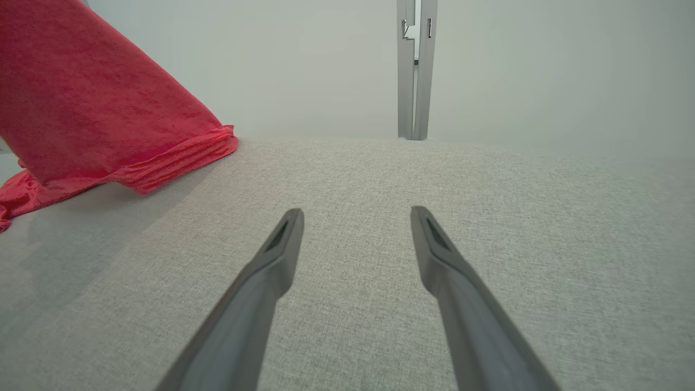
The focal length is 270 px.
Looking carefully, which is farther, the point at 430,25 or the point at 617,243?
the point at 430,25

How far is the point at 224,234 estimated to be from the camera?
0.252 m

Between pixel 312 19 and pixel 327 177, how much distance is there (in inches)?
19.27

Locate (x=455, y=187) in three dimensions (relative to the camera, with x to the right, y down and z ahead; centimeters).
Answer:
(11.1, -0.7, 27.3)

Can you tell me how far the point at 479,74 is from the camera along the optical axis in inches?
22.21

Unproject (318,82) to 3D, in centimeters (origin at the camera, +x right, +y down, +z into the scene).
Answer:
(-7.2, -29.1, 69.4)

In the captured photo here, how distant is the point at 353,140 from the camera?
0.414 meters

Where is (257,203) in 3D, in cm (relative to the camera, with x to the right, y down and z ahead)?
(-9.5, 0.9, 28.6)

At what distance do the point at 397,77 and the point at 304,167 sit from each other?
409 mm

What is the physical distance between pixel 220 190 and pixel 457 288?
0.997 ft

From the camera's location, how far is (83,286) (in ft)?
0.744

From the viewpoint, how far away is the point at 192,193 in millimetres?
318

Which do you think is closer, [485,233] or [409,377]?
[409,377]

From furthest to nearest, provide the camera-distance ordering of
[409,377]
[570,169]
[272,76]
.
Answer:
[272,76]
[570,169]
[409,377]

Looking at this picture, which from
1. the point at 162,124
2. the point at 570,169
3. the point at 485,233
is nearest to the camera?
the point at 485,233

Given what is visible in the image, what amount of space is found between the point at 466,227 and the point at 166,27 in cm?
95.5

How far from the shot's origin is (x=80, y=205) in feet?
1.108

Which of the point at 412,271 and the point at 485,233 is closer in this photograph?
the point at 412,271

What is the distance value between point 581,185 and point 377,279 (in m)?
0.233

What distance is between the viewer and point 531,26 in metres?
0.489

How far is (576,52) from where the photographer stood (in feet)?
1.594

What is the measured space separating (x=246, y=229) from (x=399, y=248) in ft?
0.466

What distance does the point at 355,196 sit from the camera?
274 millimetres
